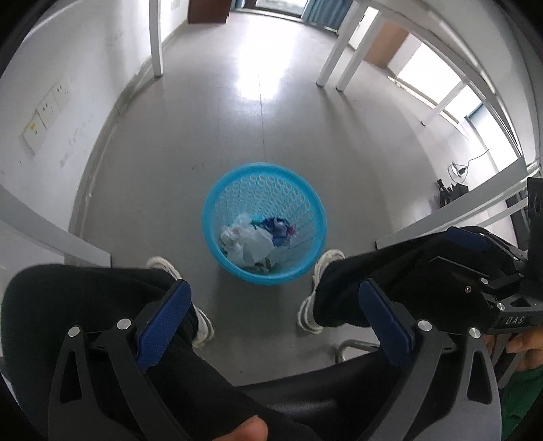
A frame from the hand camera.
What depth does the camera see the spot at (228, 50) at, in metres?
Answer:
1.09
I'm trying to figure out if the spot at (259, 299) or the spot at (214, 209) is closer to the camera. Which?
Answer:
spot at (214, 209)
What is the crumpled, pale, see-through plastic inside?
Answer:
The round blue basket
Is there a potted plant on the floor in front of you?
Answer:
No
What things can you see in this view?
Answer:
A blue basket, crumpled plastic, white table legs, wall outlets, a shiny floor and your gripper fingers
